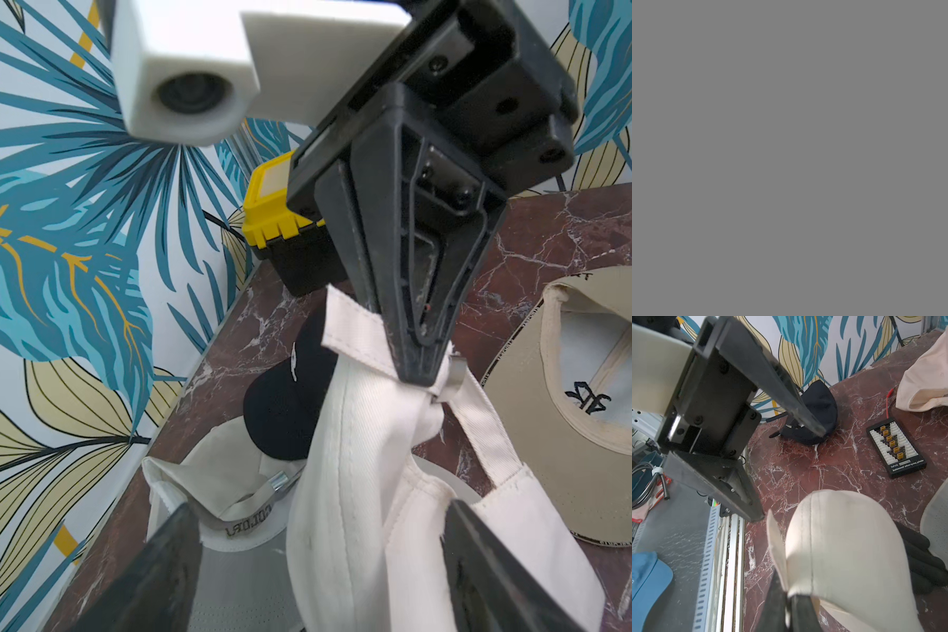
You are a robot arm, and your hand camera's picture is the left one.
fingertips to the buckle at (452,377)	50 millimeters right / 7 millimeters up / 48 millimeters forward
TCP vertical move in camera frame for the strap at (362,333)	up
distance camera to the strap at (362,333)	110 millimeters
the strap at (362,333) side relative to gripper (left/right)	right
